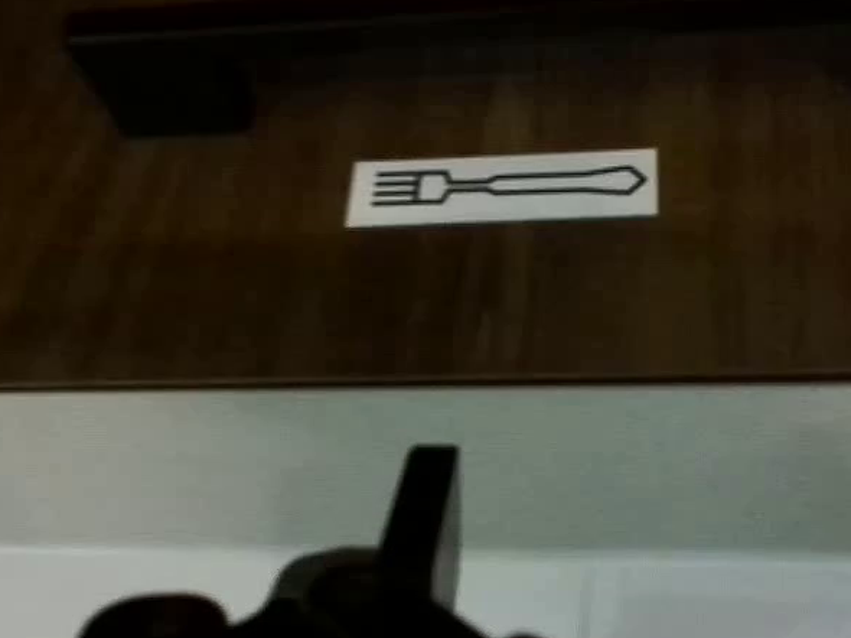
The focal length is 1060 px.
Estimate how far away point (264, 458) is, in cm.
21.4
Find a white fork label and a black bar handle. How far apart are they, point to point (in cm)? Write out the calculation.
White fork label: at (501, 188), depth ≈ 24.1 cm
Black bar handle: at (563, 3), depth ≈ 23.0 cm
Gap in the image plane ≈ 4.1 cm
Depth gap = 24.1 − 23.0 = 1.1 cm
Straight-line distance = √(gap in the image plane² + depth gap²) = √(4.1² + 1.1²) = 4.2 cm
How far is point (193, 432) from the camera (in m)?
0.22
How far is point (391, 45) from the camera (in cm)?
24.4
